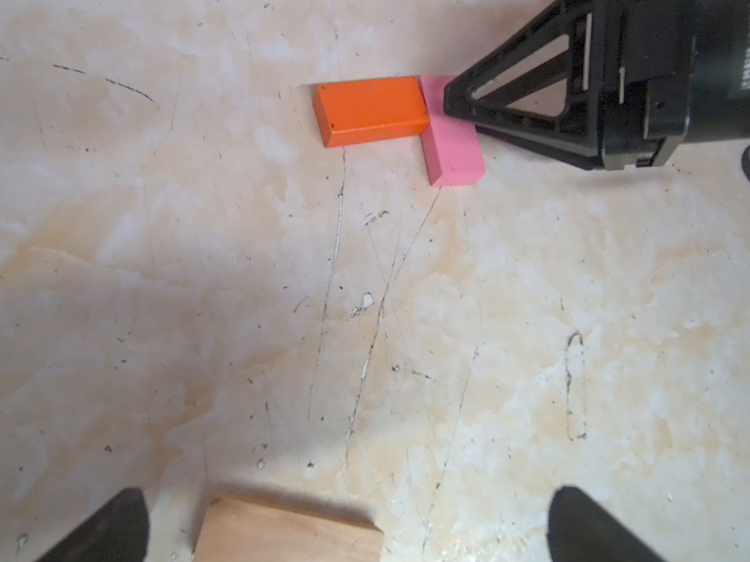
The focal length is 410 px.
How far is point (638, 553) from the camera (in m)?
0.072
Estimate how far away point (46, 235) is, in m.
0.184
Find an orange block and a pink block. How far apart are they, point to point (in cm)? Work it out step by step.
Orange block: pixel (362, 109), depth: about 22.5 cm
Pink block: pixel (453, 153), depth: about 23.3 cm
Gap across the image: about 5.5 cm
Depth gap = 23.3 - 22.5 = 0.8 cm
Straight-line distance = sqrt(gap across the image^2 + depth gap^2) = sqrt(5.5^2 + 0.8^2) = 5.6 cm
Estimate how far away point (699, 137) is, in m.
0.176
